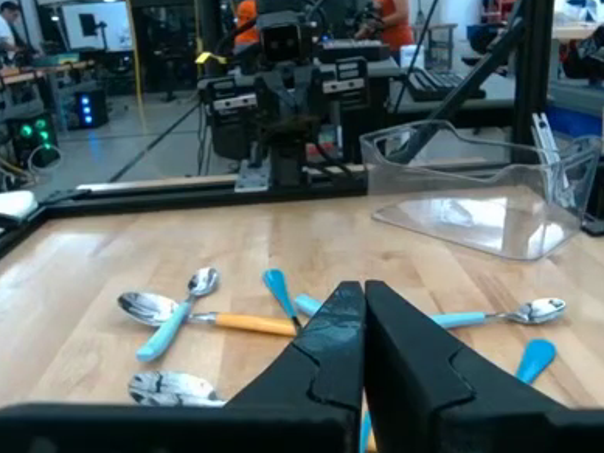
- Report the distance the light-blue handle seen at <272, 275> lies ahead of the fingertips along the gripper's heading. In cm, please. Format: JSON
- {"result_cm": 37.9}
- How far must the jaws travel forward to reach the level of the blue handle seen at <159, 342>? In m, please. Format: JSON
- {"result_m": 0.258}
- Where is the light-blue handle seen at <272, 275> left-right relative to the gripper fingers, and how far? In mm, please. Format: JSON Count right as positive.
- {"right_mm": -54}
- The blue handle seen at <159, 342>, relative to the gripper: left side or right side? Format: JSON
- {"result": "left"}
